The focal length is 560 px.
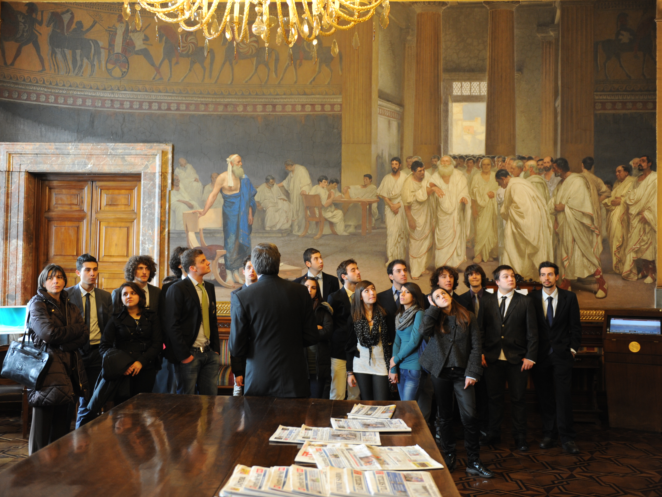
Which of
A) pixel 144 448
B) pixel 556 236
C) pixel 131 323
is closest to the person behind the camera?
pixel 144 448

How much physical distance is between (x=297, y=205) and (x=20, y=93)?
3742 millimetres

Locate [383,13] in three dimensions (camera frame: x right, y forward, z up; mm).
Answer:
(345, 3689, 1548)

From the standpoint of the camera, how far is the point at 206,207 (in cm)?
698

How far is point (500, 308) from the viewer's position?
5.08 metres

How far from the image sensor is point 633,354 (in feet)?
19.4

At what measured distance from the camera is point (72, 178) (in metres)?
7.27

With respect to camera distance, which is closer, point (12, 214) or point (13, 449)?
point (13, 449)

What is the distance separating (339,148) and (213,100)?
5.61 feet

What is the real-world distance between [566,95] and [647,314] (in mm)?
2759

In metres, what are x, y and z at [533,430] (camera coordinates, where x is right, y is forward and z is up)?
(2.08, 5.76, -1.87)

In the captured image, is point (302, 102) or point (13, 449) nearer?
point (13, 449)

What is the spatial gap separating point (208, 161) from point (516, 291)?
159 inches

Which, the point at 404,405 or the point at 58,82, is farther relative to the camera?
the point at 58,82

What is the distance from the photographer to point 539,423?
6101 millimetres

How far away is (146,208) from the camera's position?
23.0 feet

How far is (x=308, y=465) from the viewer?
206cm

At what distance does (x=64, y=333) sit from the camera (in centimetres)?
378

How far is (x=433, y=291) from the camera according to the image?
14.4 ft

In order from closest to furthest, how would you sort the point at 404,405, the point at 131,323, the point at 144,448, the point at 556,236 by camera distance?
the point at 144,448 < the point at 404,405 < the point at 131,323 < the point at 556,236

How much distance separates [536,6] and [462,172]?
227 centimetres

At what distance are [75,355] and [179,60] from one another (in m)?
4.40

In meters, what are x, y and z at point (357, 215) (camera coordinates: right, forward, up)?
(0.33, 6.89, 0.41)
